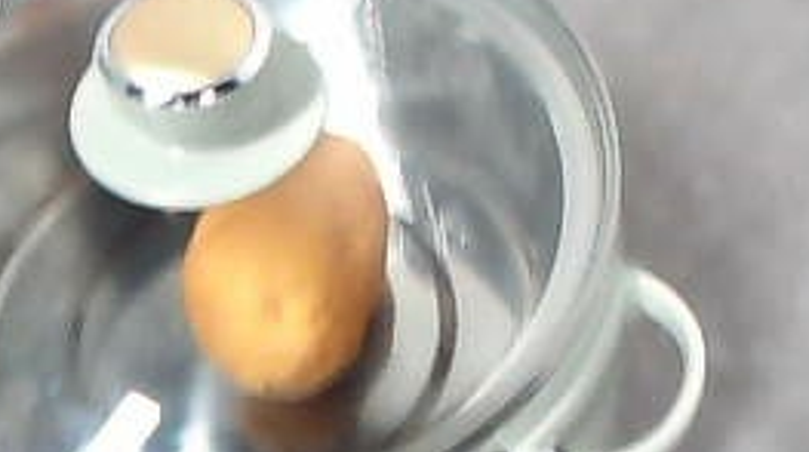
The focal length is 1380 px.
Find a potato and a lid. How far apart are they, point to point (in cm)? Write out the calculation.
Potato: pixel (281, 262), depth ≈ 42.9 cm
Lid: pixel (23, 385), depth ≈ 47.1 cm
Difference across the image ≈ 10.4 cm
Depth difference = 47.1 - 42.9 = 4.2 cm
Distance = √(difference across the image² + depth difference²) = √(10.4² + 4.2²) = 11.2 cm
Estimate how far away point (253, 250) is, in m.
0.430
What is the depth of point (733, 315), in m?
0.540
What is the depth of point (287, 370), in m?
0.429
